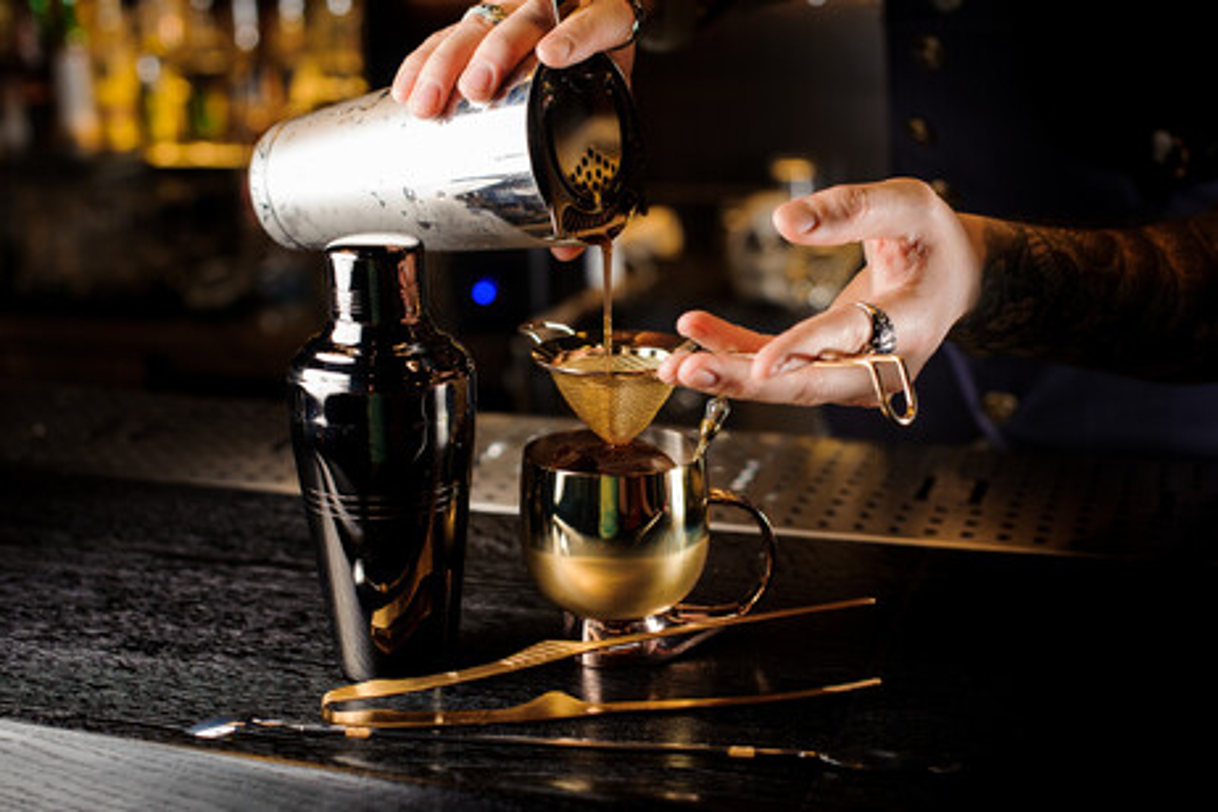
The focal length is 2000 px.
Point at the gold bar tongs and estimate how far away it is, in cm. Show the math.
Position in the image: (560, 699)
Edge pixels: (322, 715), (871, 605)
Span in pixels = sqrt((871 - 322)^2 + (715 - 605)^2) = 560 px
Physical span ≈ 28.8 cm
Depth = focal length * physical span / span in pixels = 2000 * 28.8 / 560 = 102.9 cm
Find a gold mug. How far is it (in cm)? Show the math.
Position in the image: (626, 531)
Edge pixels: (523, 467), (750, 607)
Span in pixels = sqrt((750 - 523)^2 + (607 - 467)^2) = 267 px
Physical span ≈ 14.0 cm
Depth = focal length * physical span / span in pixels = 2000 * 14.0 / 267 = 104.9 cm
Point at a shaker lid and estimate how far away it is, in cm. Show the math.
Position in the image: (375, 241)
Edge pixels: (328, 243), (417, 241)
Span in pixels = sqrt((417 - 328)^2 + (243 - 241)^2) = 89 px
Physical span ≈ 4.7 cm
Depth = focal length * physical span / span in pixels = 2000 * 4.7 / 89 = 105.6 cm
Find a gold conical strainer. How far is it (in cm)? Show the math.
Position in the image: (605, 375)
Edge pixels: (520, 330), (665, 399)
Span in pixels = sqrt((665 - 520)^2 + (399 - 330)^2) = 161 px
Physical span ≈ 8.7 cm
Depth = focal length * physical span / span in pixels = 2000 * 8.7 / 161 = 108.1 cm
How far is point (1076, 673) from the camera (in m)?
1.076
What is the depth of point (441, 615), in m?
1.090
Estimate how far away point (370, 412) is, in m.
1.026
